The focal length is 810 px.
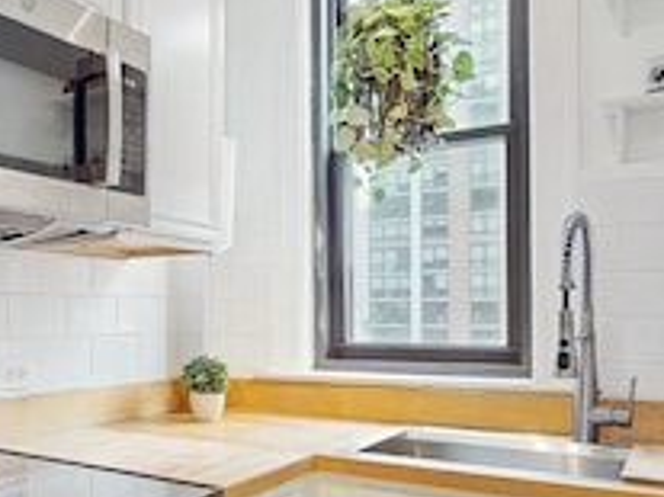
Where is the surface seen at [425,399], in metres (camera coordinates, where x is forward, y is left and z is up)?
(2.34, -0.22, -0.41)

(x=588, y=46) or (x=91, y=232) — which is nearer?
(x=91, y=232)

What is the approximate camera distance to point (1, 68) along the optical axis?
129cm

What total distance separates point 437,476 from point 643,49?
46.5 inches

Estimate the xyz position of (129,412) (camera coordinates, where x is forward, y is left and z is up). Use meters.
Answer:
(2.23, 0.57, -0.46)

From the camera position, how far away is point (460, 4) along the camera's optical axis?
8.59 ft

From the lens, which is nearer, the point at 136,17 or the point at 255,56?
the point at 136,17

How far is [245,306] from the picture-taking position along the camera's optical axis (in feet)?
8.38

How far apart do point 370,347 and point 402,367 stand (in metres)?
0.12

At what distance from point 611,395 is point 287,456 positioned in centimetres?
86

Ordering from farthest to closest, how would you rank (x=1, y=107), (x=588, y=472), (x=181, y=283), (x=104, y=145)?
(x=181, y=283) → (x=588, y=472) → (x=104, y=145) → (x=1, y=107)

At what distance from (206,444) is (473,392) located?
75 cm

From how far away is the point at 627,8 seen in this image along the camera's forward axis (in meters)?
2.32

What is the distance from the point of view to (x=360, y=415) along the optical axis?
2385 mm

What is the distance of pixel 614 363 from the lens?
223cm

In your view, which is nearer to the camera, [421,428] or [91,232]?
[91,232]

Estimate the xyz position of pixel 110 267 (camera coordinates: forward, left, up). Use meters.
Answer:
(2.18, 0.61, -0.05)

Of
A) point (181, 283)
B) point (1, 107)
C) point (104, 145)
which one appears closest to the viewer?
point (1, 107)

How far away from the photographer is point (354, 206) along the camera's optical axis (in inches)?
104

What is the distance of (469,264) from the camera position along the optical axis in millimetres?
2503

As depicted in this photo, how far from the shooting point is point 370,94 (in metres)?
2.22

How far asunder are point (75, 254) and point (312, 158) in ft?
2.89

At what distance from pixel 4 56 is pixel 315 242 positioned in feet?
4.73
